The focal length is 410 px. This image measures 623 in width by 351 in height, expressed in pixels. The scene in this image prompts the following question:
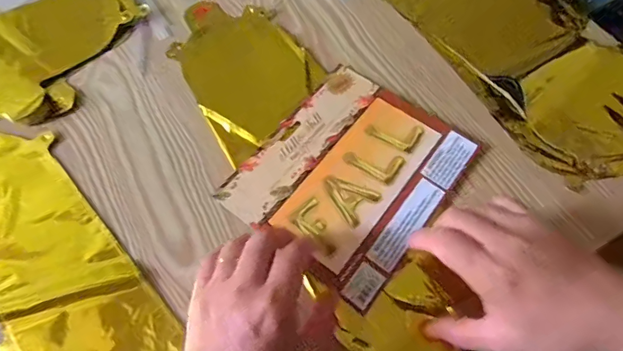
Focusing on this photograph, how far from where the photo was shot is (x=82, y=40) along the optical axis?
457 mm

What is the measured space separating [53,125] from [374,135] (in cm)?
31.4

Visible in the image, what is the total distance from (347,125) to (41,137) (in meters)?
0.295

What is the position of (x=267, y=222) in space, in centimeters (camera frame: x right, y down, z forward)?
(-3.7, 4.0, 35.1)

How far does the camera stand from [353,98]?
41.6cm

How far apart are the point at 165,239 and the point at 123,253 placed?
0.035 meters

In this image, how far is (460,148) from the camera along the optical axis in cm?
38.6

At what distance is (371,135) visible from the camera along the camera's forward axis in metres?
0.395

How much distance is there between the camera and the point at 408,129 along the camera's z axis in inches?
15.62

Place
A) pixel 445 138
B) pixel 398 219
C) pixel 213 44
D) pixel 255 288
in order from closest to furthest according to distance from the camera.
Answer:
pixel 255 288, pixel 398 219, pixel 445 138, pixel 213 44

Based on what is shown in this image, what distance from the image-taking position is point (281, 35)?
45.6 cm

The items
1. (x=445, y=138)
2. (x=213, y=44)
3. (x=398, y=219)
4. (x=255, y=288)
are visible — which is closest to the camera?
(x=255, y=288)

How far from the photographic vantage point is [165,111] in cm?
41.2

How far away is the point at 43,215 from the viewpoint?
1.187 feet

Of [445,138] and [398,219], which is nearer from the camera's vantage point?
[398,219]

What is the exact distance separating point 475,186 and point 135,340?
316 millimetres

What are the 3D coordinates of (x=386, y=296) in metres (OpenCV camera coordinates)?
(0.059, 0.096, 0.328)

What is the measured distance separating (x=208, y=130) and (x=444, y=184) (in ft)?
0.745

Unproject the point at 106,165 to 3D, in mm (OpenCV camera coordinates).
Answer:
(-192, -9, 387)

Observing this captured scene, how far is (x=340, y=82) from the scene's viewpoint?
0.424m

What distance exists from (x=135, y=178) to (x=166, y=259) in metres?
0.085

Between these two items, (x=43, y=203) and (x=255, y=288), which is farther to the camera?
(x=43, y=203)
